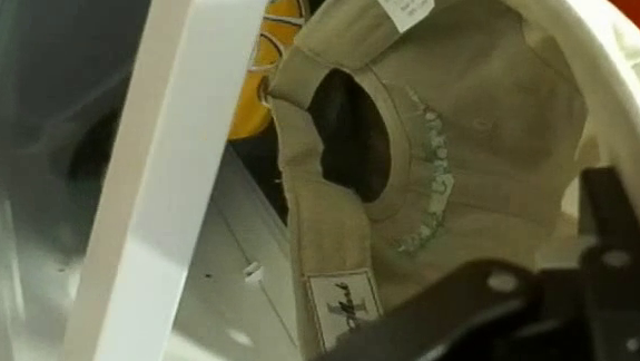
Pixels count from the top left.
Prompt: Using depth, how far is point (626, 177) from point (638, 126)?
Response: 10 mm.

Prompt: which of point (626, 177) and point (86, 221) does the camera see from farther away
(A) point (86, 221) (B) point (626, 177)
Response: (A)

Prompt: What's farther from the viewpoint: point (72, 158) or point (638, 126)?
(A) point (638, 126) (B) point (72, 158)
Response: (B)

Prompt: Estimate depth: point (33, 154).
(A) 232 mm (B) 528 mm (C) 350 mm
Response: (B)

